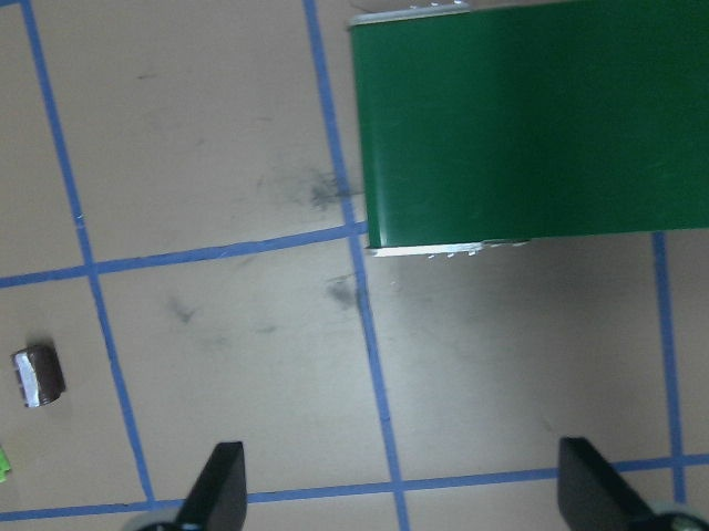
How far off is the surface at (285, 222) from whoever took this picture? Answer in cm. ~44 cm
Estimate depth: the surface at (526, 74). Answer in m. ~0.34 m
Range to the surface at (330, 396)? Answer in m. ~0.46 m
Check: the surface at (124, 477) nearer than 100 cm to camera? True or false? true
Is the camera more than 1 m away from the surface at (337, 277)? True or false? false
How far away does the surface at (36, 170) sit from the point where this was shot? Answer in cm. ~46 cm
